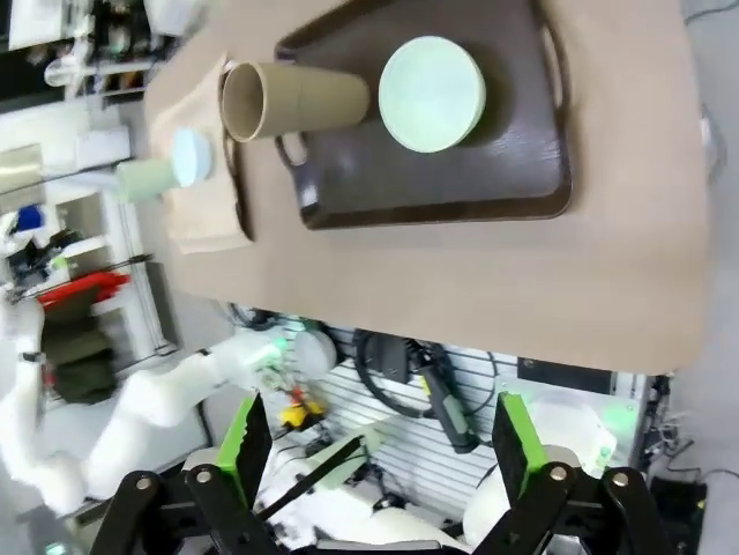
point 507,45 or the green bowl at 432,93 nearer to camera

point 507,45

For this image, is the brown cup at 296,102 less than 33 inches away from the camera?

yes

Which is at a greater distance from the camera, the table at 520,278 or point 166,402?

point 166,402

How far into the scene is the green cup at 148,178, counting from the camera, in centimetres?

about 79 centimetres

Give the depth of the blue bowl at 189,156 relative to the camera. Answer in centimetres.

about 74 centimetres

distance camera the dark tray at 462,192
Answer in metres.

about 0.44 metres

